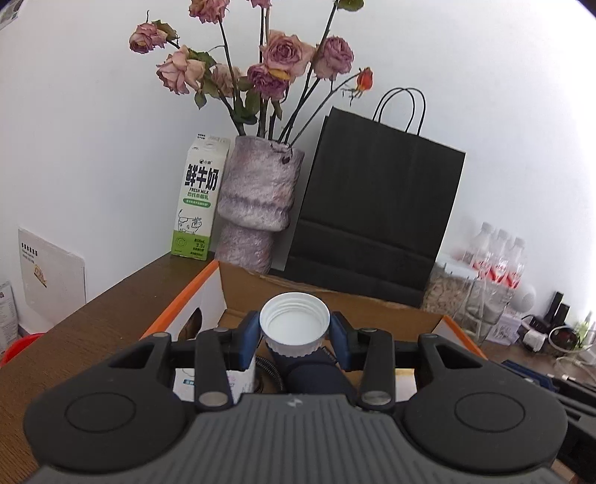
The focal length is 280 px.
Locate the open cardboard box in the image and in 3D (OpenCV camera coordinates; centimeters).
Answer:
(335,298), at (5.0, 6.2, 34.5)

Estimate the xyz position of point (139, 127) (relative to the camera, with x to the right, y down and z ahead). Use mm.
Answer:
(-370, -289, 537)

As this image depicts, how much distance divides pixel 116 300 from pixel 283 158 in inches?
12.69

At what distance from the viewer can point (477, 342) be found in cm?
42.7

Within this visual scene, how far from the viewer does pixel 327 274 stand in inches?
18.47

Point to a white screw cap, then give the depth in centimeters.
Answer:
(295, 328), 13.3 centimeters

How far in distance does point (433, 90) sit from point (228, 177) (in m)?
0.467

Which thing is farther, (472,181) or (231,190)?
(472,181)

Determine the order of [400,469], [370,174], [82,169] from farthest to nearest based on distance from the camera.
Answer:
[82,169], [370,174], [400,469]

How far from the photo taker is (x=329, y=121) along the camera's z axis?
1.385 ft

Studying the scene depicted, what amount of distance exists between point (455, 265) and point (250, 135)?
17.19 inches

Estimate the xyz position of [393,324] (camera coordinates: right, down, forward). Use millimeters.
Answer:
(133, 102, 355)

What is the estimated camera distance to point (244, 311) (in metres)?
0.356

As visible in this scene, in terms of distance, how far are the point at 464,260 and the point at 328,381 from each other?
0.472 metres

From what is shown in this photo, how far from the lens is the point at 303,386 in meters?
0.210

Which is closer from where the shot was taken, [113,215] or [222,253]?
[222,253]

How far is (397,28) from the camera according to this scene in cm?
44.1

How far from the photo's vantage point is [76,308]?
0.681 m

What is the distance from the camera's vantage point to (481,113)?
18.68 inches
